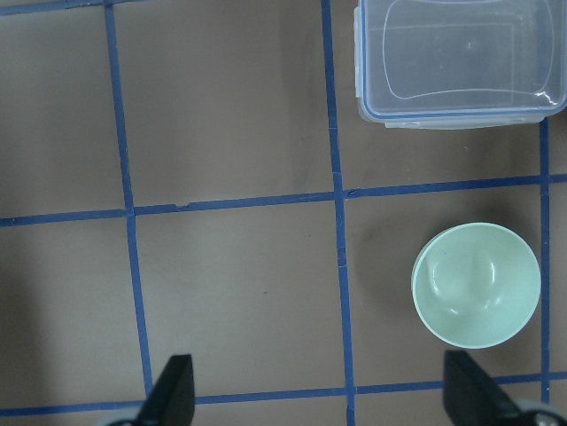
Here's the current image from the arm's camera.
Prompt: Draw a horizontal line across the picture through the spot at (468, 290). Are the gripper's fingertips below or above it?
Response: below

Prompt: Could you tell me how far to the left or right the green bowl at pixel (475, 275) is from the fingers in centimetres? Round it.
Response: 21 cm right

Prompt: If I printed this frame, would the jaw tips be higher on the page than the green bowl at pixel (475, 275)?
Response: no

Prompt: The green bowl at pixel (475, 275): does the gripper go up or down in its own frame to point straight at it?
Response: down

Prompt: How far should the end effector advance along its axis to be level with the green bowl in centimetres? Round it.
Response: 32 cm

